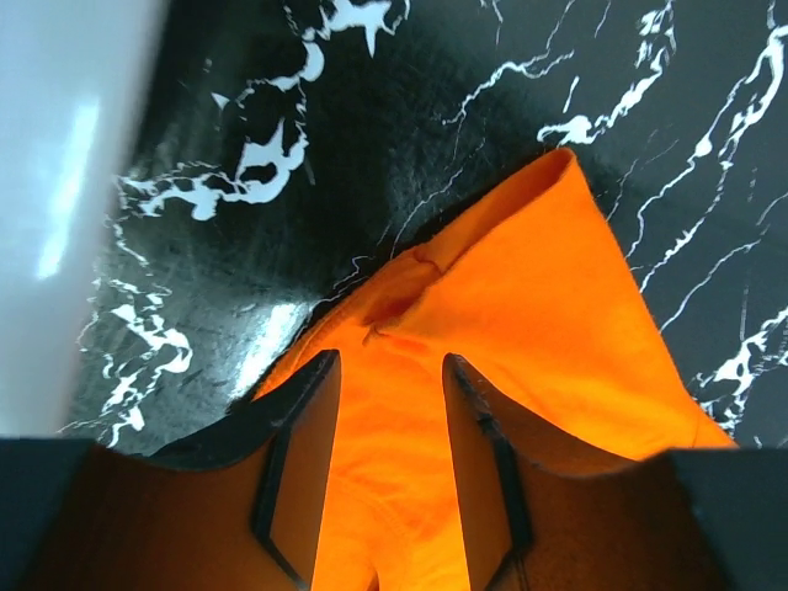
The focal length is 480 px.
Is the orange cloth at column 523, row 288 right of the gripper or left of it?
For alignment with the orange cloth at column 523, row 288, the direction of travel is right.
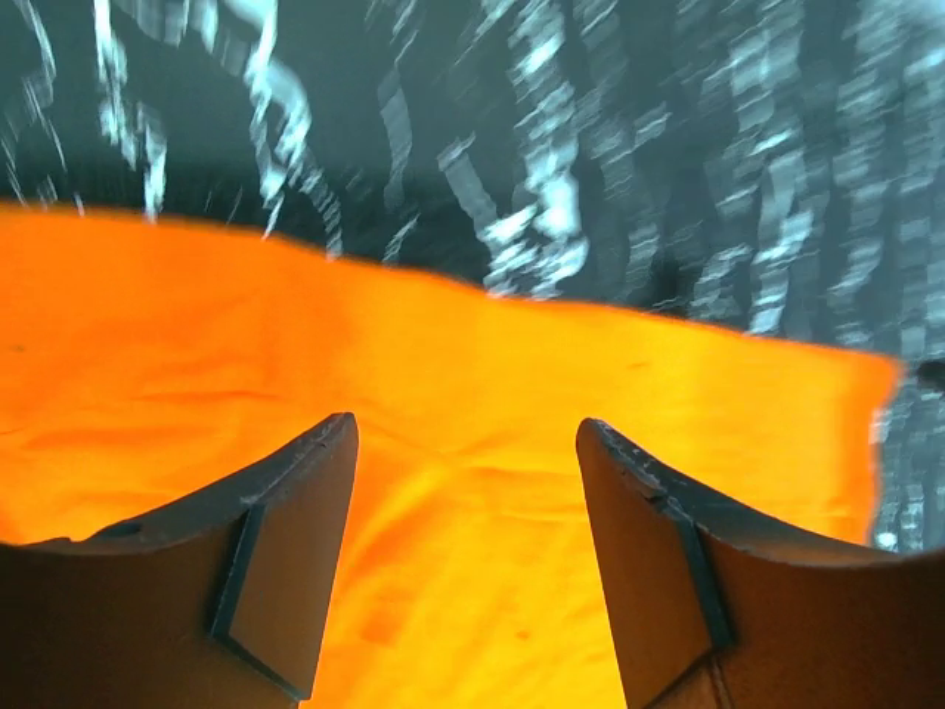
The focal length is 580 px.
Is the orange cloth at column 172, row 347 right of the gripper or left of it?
For alignment with the orange cloth at column 172, row 347, the direction of travel is left.
